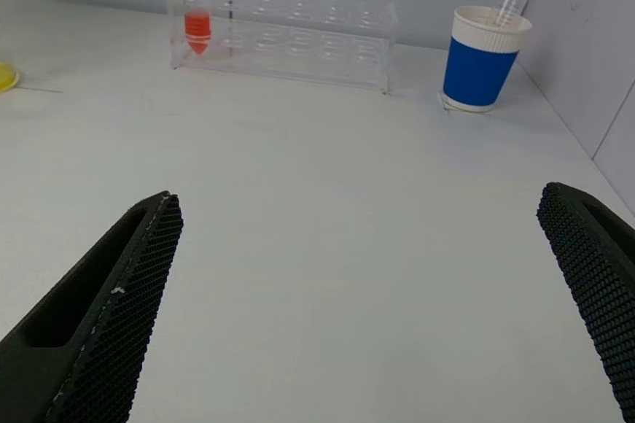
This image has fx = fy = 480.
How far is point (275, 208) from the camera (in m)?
0.342
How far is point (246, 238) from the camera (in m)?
0.314
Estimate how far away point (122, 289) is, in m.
0.088
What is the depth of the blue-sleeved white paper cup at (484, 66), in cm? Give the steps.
True size ≈ 8.6 cm
Endpoints: (478, 111), (491, 26)
Apparent size = √((491 - 478)² + (111 - 26)²) = 86 px
Distance from the camera = focal length × true size / apparent size = 480 × 8.6 / 86 = 48.0 cm
